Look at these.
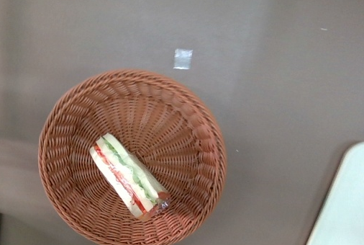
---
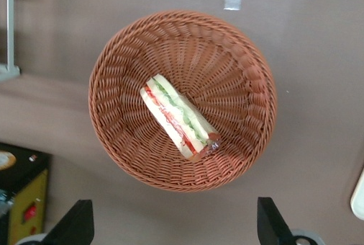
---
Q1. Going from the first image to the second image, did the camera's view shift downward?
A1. yes

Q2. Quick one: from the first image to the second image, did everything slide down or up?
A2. up

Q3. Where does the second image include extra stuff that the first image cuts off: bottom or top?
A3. bottom

